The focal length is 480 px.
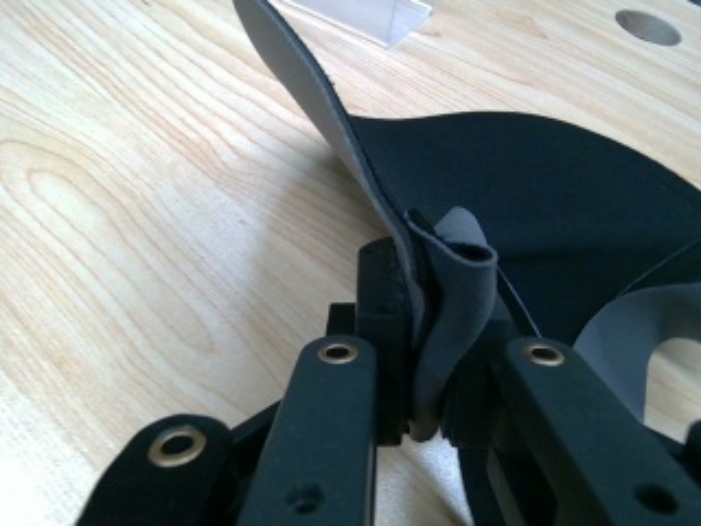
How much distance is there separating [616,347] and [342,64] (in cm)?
18.9

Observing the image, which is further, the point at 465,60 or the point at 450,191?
the point at 465,60

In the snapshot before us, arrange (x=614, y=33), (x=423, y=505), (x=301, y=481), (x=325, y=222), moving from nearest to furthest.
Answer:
(x=301, y=481) < (x=423, y=505) < (x=325, y=222) < (x=614, y=33)

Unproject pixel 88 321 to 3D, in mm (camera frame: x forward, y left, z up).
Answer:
(151, 81, -18)

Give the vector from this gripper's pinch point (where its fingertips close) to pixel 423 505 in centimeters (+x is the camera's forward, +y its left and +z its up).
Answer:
(1.7, -0.6, -6.0)

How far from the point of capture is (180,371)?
0.476 ft

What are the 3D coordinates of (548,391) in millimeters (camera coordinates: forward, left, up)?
(64, -27, -18)

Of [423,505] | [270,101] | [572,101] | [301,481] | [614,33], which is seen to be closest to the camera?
[301,481]

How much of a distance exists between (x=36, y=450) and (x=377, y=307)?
10.6 centimetres

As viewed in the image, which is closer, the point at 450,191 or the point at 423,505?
the point at 423,505

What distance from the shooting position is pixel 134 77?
225 millimetres

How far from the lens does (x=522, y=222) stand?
18.8 centimetres

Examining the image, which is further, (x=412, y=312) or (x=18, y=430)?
(x=18, y=430)

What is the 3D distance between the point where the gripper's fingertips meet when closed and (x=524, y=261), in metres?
0.087

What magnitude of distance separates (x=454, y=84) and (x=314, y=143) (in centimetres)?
9.5

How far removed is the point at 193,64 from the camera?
0.776 ft

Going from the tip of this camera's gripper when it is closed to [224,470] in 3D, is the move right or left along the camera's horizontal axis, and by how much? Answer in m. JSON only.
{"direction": "left", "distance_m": 0.030}

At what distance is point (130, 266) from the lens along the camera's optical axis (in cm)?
16.5

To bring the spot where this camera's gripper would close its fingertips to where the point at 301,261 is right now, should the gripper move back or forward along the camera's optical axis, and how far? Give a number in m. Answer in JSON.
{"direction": "forward", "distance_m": 0.062}

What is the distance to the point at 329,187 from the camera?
197 mm

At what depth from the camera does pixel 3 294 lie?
153 millimetres

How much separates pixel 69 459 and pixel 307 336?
0.072 m

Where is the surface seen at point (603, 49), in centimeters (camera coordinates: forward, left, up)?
(30.3, -16.7, 14.1)

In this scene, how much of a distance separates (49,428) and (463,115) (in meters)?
0.198

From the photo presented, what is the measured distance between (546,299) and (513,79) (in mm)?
150

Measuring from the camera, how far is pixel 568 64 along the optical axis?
0.285 meters

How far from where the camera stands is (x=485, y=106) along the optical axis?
0.807ft
